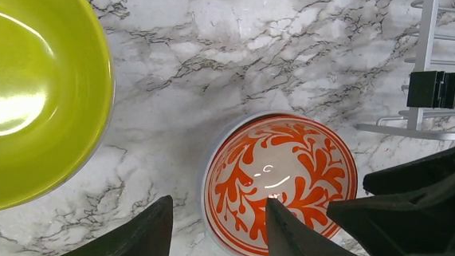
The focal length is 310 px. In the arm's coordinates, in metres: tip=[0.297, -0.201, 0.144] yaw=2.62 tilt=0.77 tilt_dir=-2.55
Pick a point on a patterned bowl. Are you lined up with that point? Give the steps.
Patterned bowl: pixel (282, 156)
Where the gripper would land if lowered vertically: (165, 159)
Gap right in the image: about 0.093 m
Gap up in the image: about 0.001 m
Image right, in the arm's axes = (cos(yaw), sin(yaw)) = (cos(2.62), sin(2.62)) = (-0.867, 0.498)
Image up, in the arm's axes = (-sin(yaw), cos(yaw)) = (-0.498, -0.867)
Move = gap right * image right + gap up * image up = 0.093 * (-0.867, 0.498) + 0.001 * (-0.498, -0.867) = (-0.081, 0.045) m
New position = tip + move = (0.297, -0.201) + (-0.081, 0.045) = (0.216, -0.156) m
Length of the move = sqrt((-0.081)^2 + 0.045^2) = 0.093 m
Lined up (within 0.02 m)? 0.093 >= 0.02, so no
